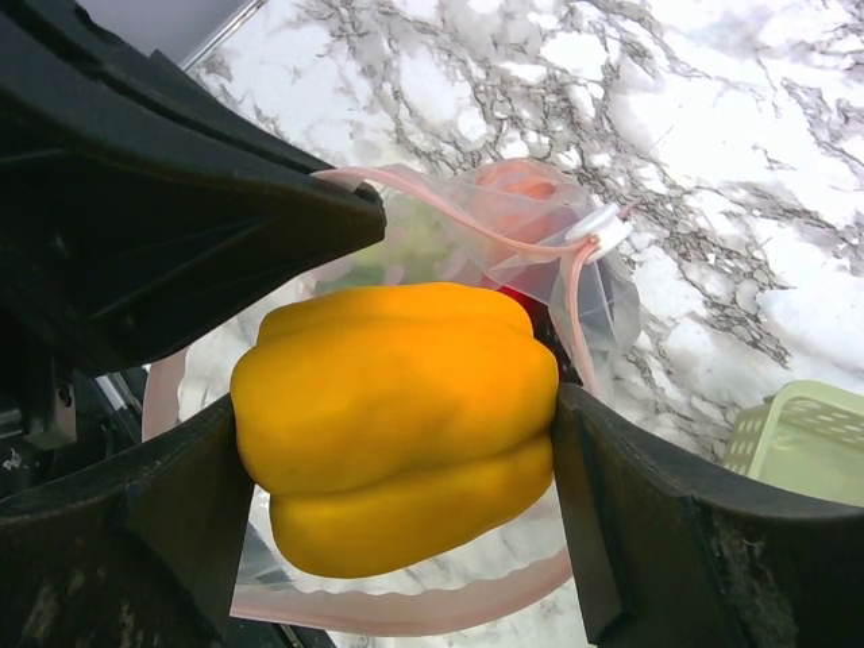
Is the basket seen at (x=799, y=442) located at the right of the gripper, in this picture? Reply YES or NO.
YES
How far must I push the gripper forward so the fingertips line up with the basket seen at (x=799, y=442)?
about 8.6 cm
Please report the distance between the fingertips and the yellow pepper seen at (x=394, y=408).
about 3.7 cm
